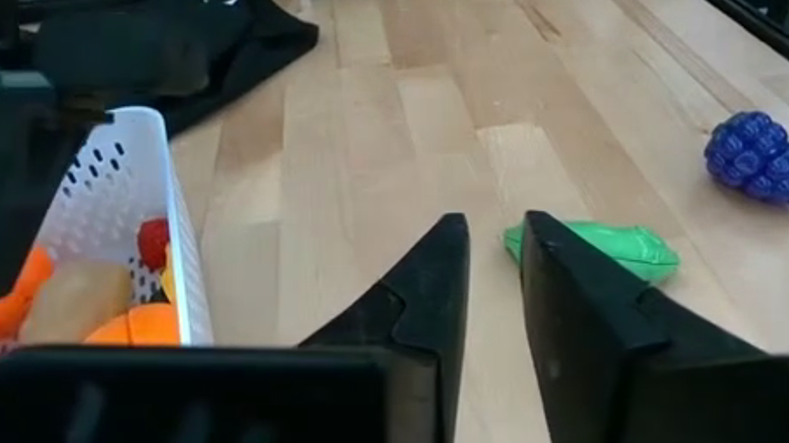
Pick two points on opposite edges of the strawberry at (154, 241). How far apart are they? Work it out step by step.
Actual span ≈ 2.7 cm
Endpoints: (154, 220), (154, 269)
Span in the image = 269 − 220 = 49 px
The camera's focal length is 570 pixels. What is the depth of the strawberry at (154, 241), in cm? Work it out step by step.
Depth = focal length × actual span / span in the image = 570 × 2.7 / 49 = 31.4 cm
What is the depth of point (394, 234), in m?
0.340
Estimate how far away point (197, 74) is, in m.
0.222
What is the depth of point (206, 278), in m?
0.320
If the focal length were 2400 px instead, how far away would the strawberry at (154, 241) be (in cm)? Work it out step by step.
Depth = focal length × actual span / span in the image = 2400 × 2.7 / 49 = 132.2 cm
